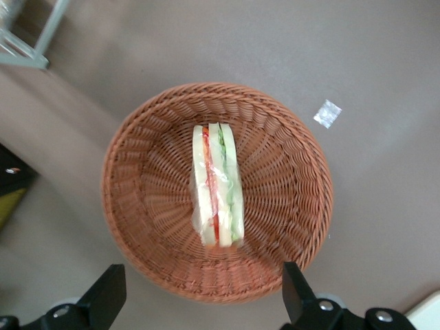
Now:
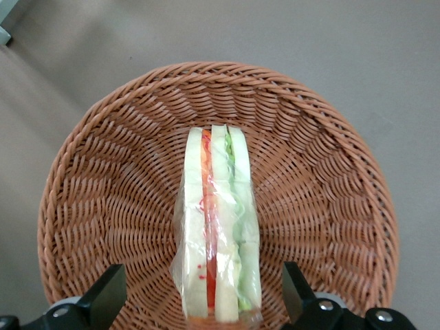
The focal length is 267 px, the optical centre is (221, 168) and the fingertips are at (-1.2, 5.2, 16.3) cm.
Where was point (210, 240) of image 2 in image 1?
[214, 204]
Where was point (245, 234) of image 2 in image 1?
[234, 199]
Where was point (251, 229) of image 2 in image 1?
[238, 195]
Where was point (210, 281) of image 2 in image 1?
[215, 226]
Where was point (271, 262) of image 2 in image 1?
[257, 210]
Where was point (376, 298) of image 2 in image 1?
[319, 228]
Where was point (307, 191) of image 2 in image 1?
[278, 162]
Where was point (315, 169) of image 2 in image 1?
[283, 146]
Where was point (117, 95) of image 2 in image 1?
[141, 109]
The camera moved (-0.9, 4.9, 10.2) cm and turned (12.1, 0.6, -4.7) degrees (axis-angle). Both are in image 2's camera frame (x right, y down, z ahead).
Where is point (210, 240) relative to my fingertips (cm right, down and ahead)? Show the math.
Match in image 1: (214, 204)
Lens distortion: small
Corrected for the turn = (214, 204) rotated by (-12.1, -0.6, 4.7) degrees = (205, 263)
Shift in y = 263 − 240 = 23 px
Pixels from centre = 263 − 168 = 95 px
Depth = (focal length × move down − pixels from centre × move ahead) ÷ shift = (267 × 4.9 − 95 × 10.2) ÷ 23 = (1308.3 − 969) ÷ 23 = 339.3 ÷ 23 = 14.8 cm
Right of the camera = (x − centre x) × depth ÷ focal length = (210 − 221) × 14.8 ÷ 267 = -0.6 cm
Down from the camera = (y − centre y) × depth ÷ focal length = (240 − 168) × 14.8 ÷ 267 = 4.0 cm
Offset = (right, down, depth) − fingertips = (-0.6, 4.0, 14.8) − (-1.2, 5.2, 16.3) = (0.6, -1.2, -1.5) cm
Between the fingers? maybe
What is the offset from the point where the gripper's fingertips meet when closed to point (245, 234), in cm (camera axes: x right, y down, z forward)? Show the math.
Match in image 1: (234, 199)
Lens distortion: small
Corrected for the turn = (234, 199) rotated by (-12.1, -0.6, 4.7) degrees = (227, 259)
Shift in y = 259 − 234 = 25 px
Pixels from centre = 259 − 168 = 91 px
Depth = (focal length × move down − pixels from centre × move ahead) ÷ shift = (267 × 4.9 − 91 × 10.2) ÷ 25 = (1308.3 − 928.2) ÷ 25 = 380.1 ÷ 25 = 15.2 cm
Right of the camera = (x − centre x) × depth ÷ focal length = (245 − 221) × 15.2 ÷ 267 = 1.4 cm
Down from the camera = (y − centre y) × depth ÷ focal length = (234 − 168) × 15.2 ÷ 267 = 3.8 cm
Offset = (right, down, depth) − fingertips = (1.4, 3.8, 15.2) − (-1.2, 5.2, 16.3) = (2.6, -1.4, -1.1) cm
Between the fingers? maybe
